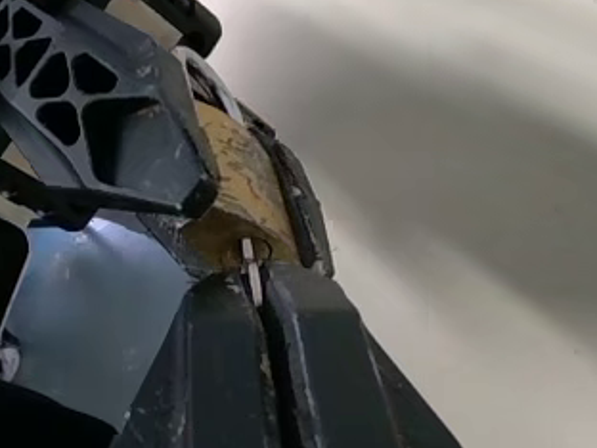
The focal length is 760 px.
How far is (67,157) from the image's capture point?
110 millimetres

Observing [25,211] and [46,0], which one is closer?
[46,0]

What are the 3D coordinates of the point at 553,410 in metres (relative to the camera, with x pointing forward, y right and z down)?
(0.174, 0.054, 0.040)

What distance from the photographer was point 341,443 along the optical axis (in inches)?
2.53

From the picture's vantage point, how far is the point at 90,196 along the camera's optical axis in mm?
109

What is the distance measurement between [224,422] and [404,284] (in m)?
0.157

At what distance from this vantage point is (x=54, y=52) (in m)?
0.121

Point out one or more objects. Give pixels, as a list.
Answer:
- key (249, 267)

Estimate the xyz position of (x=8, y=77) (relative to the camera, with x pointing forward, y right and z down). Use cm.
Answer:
(12.8, -5.1, -2.6)

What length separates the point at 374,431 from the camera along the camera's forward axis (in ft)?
0.216

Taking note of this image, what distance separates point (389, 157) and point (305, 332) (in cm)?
16.9

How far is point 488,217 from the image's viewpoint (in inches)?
8.00

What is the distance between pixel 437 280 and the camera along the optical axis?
0.684 feet

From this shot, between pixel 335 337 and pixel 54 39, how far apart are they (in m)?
0.078

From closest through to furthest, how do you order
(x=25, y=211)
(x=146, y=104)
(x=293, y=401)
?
(x=293, y=401)
(x=146, y=104)
(x=25, y=211)

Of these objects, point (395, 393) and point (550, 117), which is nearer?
point (395, 393)

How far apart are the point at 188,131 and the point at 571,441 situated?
0.375 ft

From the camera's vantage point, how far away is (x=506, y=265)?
7.65 inches
